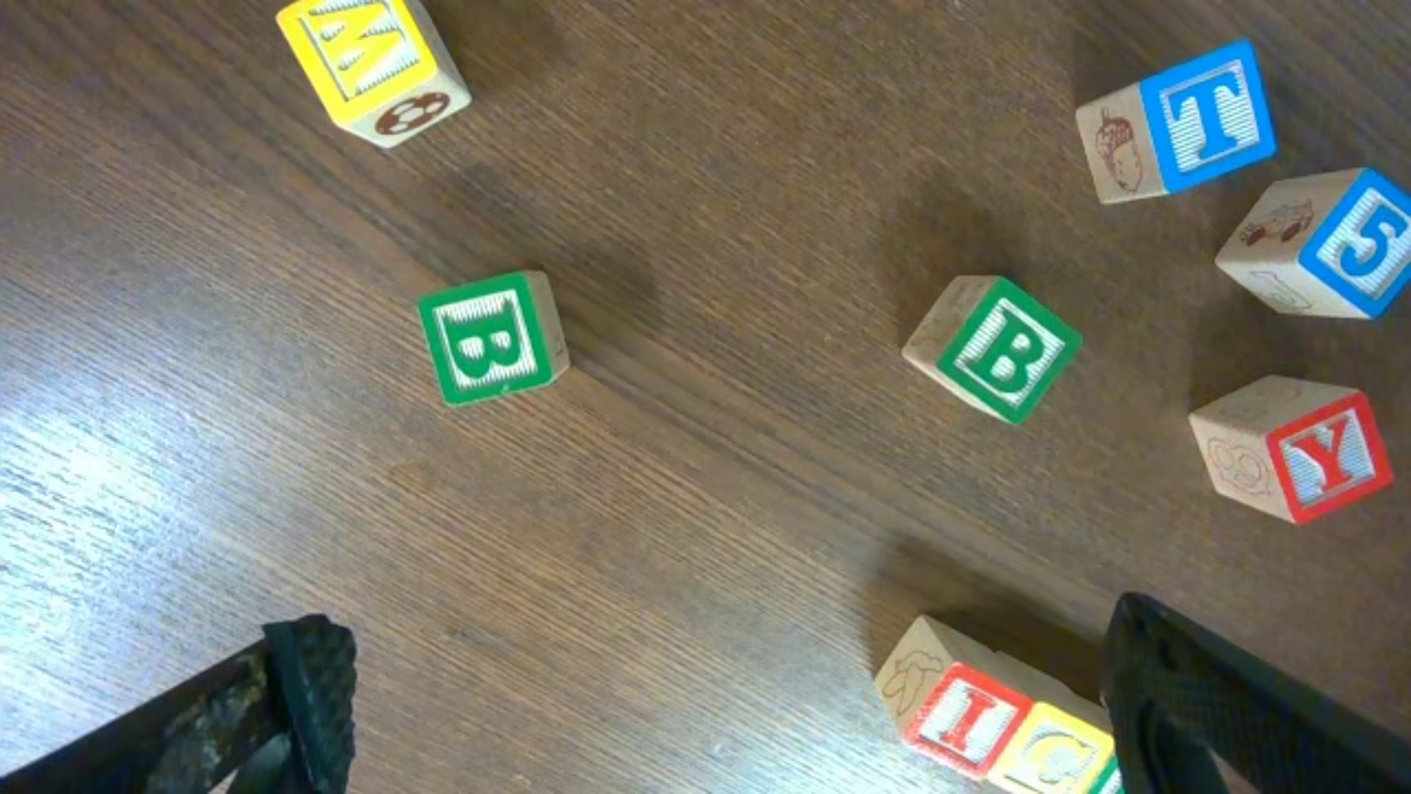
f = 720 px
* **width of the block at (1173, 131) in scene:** 3.0 cm
